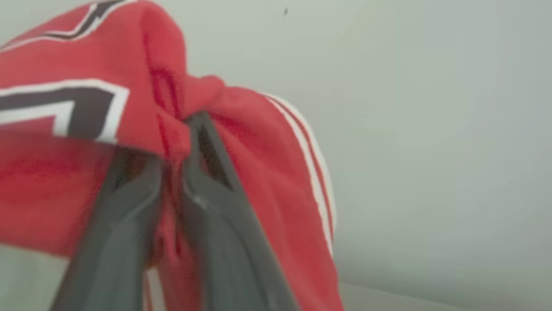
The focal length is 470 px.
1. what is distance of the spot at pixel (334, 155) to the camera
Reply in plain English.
Looking through the camera, the spot at pixel (334, 155) is about 65.3 centimeters away.
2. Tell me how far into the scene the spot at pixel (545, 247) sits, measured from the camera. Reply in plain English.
Seen from the camera, the spot at pixel (545, 247) lies at a depth of 86.4 centimeters.
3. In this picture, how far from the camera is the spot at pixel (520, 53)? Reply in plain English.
From the viewpoint of this photo, the spot at pixel (520, 53) is 61.6 centimeters away.
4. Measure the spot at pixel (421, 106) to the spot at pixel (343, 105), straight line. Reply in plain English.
Straight-line distance, the spot at pixel (421, 106) to the spot at pixel (343, 105): 9.9 centimeters.
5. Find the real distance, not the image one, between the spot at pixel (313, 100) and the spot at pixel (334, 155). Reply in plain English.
The direct distance between the spot at pixel (313, 100) and the spot at pixel (334, 155) works out to 9.5 centimeters.
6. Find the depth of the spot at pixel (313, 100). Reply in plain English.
The spot at pixel (313, 100) appears at a camera distance of 59.2 centimeters.
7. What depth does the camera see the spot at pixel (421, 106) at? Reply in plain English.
The camera sees the spot at pixel (421, 106) at a depth of 63.2 centimeters.
